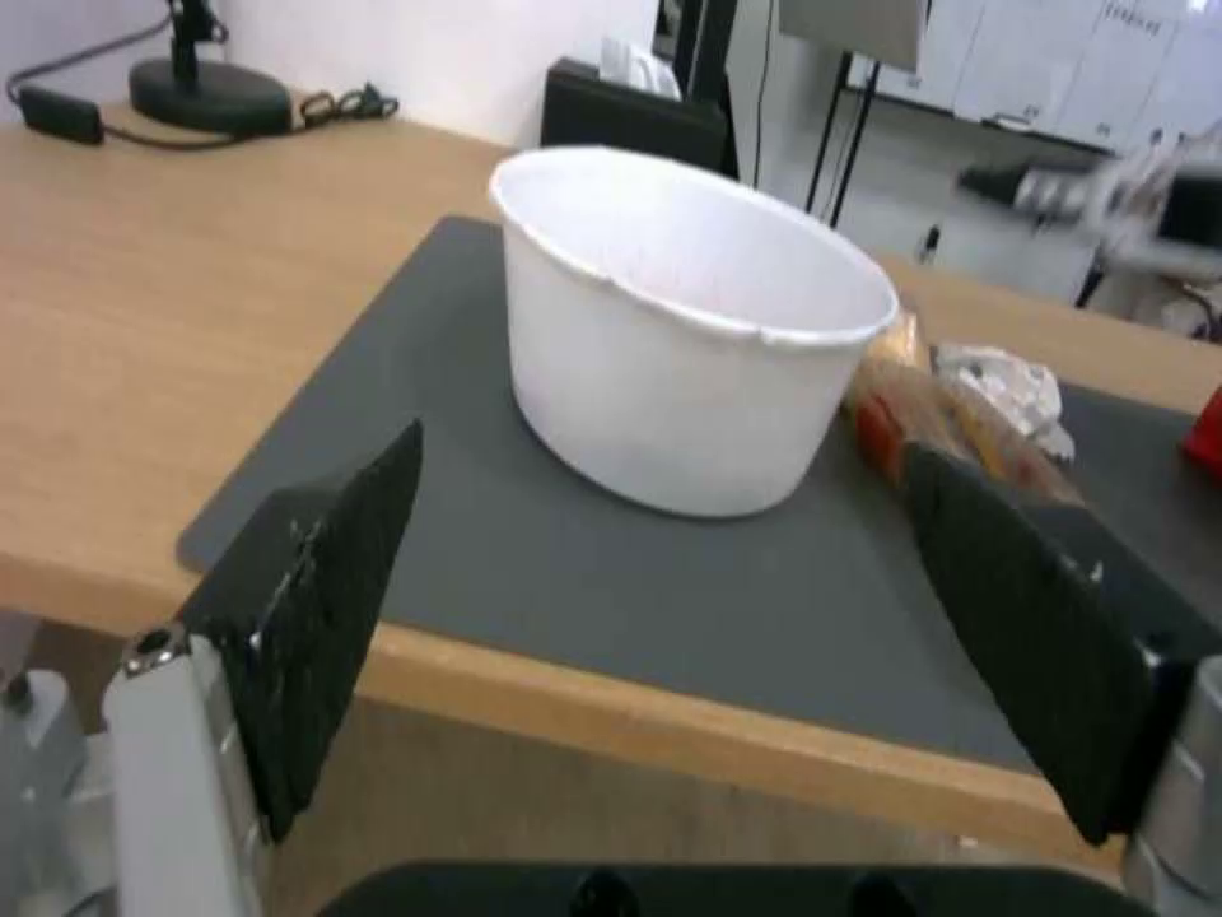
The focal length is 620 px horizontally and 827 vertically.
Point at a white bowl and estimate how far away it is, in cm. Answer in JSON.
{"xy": [660, 364], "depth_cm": 27.3}
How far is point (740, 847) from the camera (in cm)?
109.2
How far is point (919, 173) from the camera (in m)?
2.892
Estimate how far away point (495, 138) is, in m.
0.794
